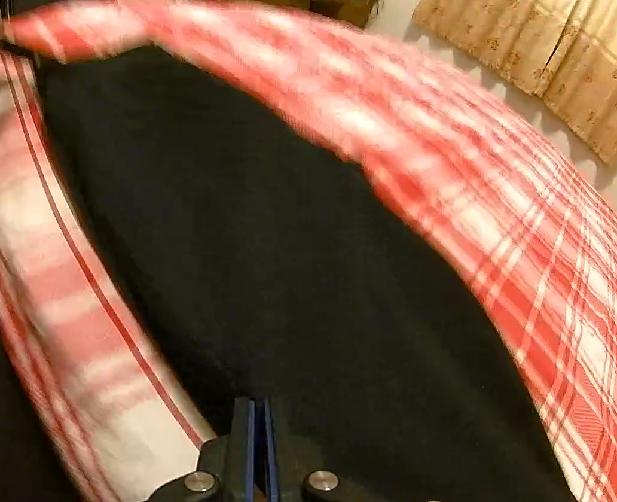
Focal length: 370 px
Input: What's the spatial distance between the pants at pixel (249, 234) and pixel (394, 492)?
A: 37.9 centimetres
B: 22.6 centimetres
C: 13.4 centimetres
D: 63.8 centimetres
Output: C
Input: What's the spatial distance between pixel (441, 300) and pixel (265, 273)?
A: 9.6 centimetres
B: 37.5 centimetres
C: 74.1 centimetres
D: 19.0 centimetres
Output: A
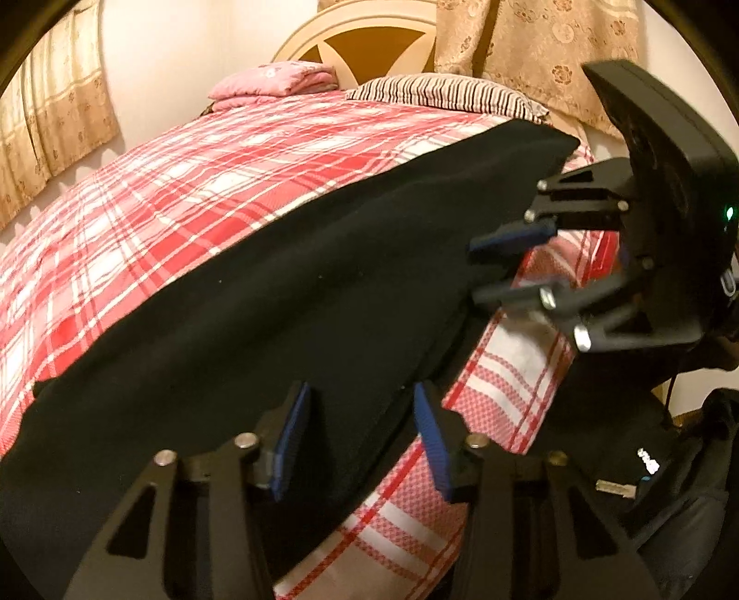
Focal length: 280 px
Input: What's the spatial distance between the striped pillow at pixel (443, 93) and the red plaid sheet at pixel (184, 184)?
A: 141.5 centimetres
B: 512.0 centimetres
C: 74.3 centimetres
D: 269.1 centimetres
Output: C
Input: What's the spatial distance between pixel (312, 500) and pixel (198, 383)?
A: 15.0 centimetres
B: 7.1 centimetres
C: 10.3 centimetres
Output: B
